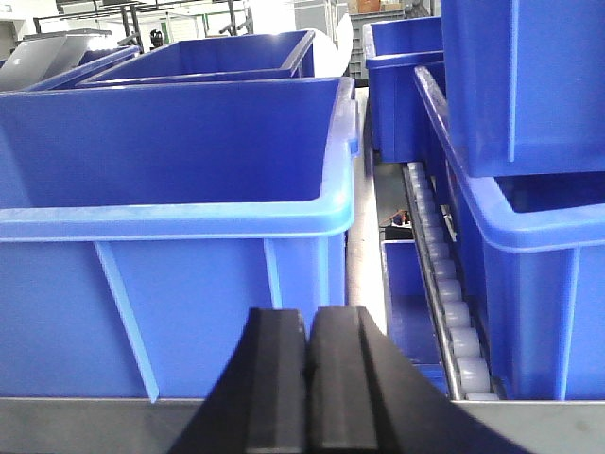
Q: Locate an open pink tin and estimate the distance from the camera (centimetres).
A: I can't spot any open pink tin.
Q: Estimate the distance that separates the point at (x=122, y=305) and the point at (x=536, y=254).
A: About 24.2 cm, straight-line.
